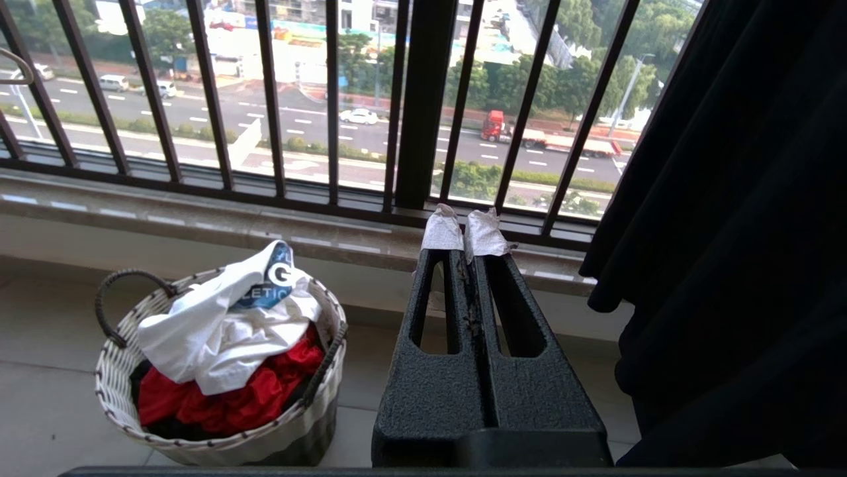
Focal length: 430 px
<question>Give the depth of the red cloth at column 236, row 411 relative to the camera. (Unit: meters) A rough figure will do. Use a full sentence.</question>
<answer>From the lens, the red cloth at column 236, row 411 is about 0.60 m away.</answer>
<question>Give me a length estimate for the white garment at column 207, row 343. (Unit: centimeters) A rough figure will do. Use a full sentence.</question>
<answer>The longest measurement of the white garment at column 207, row 343 is around 27 cm.</answer>
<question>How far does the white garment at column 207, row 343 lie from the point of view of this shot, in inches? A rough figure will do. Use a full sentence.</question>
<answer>Looking through the camera, the white garment at column 207, row 343 is about 24 in away.</answer>
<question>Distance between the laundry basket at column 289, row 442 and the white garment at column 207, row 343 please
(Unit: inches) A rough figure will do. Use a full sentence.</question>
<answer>A straight line from the laundry basket at column 289, row 442 to the white garment at column 207, row 343 would be 8 in long.</answer>
